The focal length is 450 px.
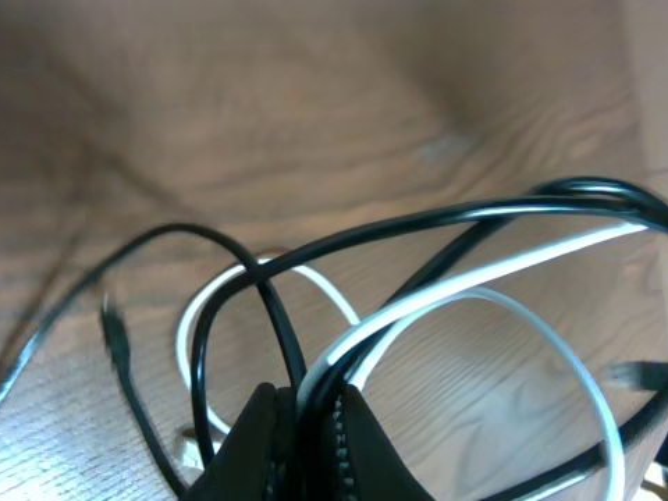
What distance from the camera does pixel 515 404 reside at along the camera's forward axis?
1.376 ft

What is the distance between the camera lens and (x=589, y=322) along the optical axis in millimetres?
538

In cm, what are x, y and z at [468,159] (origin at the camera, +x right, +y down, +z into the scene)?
(11.2, -7.6, 38.6)

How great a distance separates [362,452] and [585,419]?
1.822ft

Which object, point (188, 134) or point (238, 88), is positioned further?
point (238, 88)

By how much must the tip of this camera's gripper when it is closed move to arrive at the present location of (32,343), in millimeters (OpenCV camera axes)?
(-114, 3, 77)

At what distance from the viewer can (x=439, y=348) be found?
0.347 m

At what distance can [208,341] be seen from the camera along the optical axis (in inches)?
8.73

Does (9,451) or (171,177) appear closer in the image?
(9,451)

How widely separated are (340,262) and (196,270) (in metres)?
0.095

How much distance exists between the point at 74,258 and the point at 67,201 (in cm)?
2.4

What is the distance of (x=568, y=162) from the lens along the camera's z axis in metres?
0.521

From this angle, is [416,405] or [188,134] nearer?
[188,134]

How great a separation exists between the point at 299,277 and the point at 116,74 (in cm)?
13.9

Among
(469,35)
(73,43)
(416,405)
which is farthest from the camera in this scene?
(469,35)

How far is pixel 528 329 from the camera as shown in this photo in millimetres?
442

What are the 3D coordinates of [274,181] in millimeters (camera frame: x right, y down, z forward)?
(-34, -39, 254)

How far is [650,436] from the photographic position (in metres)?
0.664

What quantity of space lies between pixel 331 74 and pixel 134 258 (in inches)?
6.65

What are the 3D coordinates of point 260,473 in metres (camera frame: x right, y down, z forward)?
(-0.010, 0.030, 0.061)

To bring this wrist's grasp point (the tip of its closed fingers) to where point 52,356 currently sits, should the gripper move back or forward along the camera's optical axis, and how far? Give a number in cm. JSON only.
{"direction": "forward", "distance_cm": 8.2}

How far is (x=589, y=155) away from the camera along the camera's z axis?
562 millimetres

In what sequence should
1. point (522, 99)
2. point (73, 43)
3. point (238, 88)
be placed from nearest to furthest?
point (73, 43) → point (238, 88) → point (522, 99)

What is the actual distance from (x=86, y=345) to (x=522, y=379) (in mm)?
380

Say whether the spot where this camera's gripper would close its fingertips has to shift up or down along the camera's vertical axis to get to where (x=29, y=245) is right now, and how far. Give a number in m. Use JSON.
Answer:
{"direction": "up", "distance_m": 0.036}

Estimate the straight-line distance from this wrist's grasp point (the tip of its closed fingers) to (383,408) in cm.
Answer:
22.4

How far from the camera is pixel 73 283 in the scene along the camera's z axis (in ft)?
0.600
